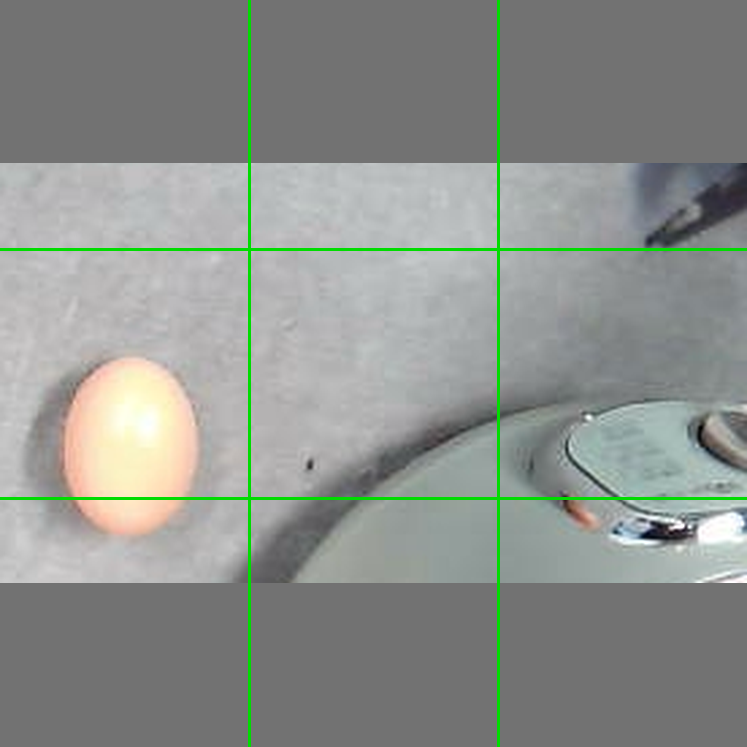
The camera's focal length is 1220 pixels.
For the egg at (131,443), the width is 43 millimetres.
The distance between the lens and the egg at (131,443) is 371 millimetres.
